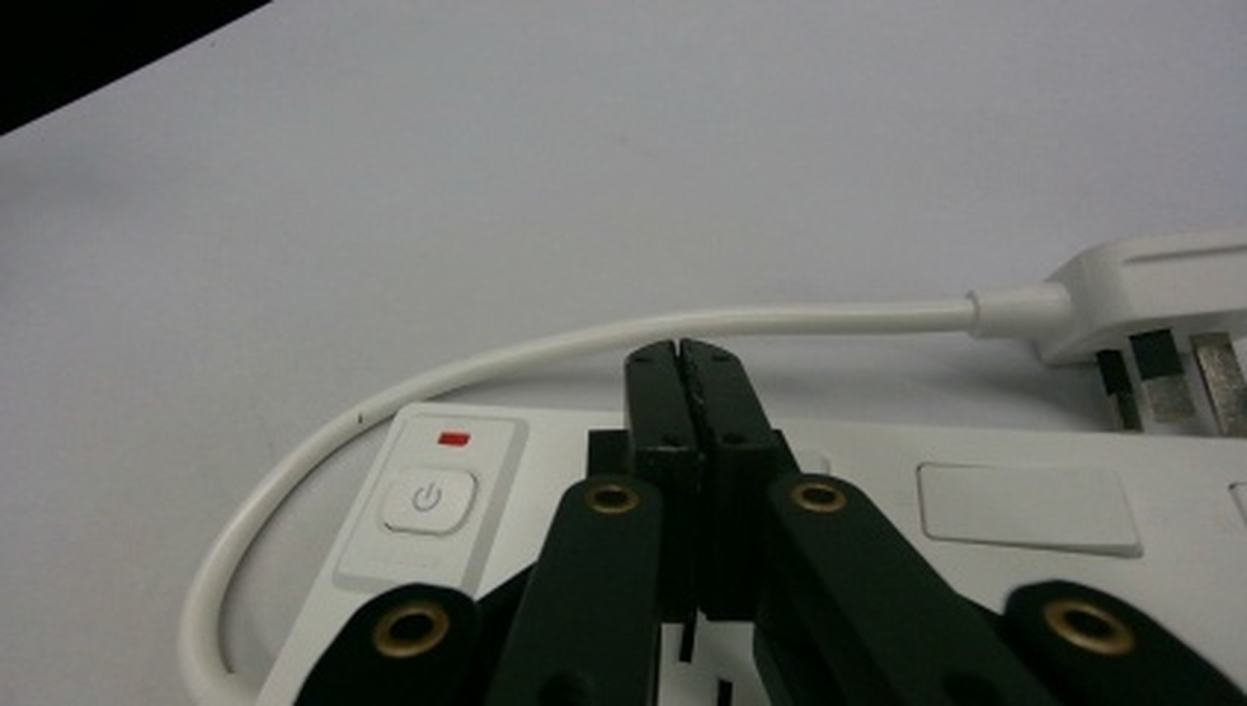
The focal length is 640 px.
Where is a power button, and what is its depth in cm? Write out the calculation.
Position in the image: (430, 492)
Edges: (425, 533), (432, 469)
Apparent size = √((432 − 425)² + (533 − 469)²) = 64 px
True size ≈ 1.3 cm
Distance from the camera = focal length × true size ÷ apparent size = 640 × 1.3 ÷ 64 = 13.0 cm
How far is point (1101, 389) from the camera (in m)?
0.140
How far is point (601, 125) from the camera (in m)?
0.254
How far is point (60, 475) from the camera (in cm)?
18.2
